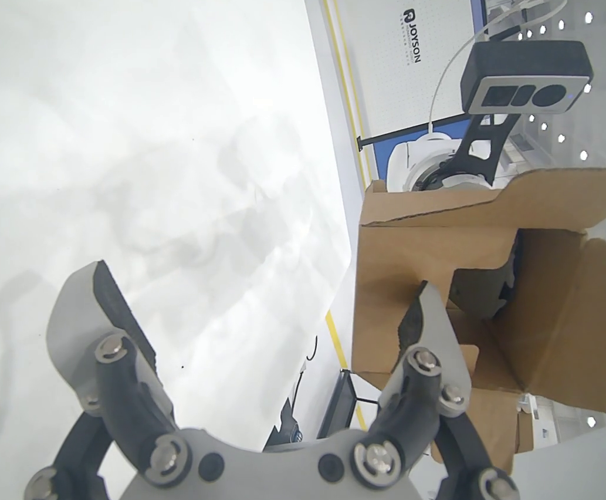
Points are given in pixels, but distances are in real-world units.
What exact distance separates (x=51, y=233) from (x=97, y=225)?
0.030 meters

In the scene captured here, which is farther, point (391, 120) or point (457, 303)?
point (391, 120)

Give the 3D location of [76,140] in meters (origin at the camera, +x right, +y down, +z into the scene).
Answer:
(-0.155, -0.076, 0.178)

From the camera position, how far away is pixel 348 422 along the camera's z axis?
2.150m

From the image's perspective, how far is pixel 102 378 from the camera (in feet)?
0.199

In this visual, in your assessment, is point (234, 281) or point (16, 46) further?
point (234, 281)

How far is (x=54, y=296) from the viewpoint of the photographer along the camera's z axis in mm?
159

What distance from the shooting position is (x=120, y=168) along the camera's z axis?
0.677 ft

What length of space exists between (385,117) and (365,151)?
0.352m

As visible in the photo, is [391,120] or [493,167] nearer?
[493,167]

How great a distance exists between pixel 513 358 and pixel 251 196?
0.305 meters

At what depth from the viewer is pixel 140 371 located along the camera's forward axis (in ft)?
0.221

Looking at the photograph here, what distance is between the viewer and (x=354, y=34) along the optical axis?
8.466 feet

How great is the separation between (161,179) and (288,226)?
236 mm

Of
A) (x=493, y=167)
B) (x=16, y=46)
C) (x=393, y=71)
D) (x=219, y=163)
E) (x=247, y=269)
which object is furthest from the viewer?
(x=393, y=71)

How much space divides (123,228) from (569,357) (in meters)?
0.269

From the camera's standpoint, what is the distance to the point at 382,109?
108.84 inches

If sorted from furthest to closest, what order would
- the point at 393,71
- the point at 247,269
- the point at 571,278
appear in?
the point at 393,71 > the point at 247,269 > the point at 571,278

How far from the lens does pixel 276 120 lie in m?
0.429

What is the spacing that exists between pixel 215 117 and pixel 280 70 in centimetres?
20.0

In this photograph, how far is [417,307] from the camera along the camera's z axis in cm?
11.0

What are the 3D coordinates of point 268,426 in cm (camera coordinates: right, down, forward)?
(-4.8, 25.1, 37.7)

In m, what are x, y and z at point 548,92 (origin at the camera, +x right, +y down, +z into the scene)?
(0.149, -0.096, 0.178)
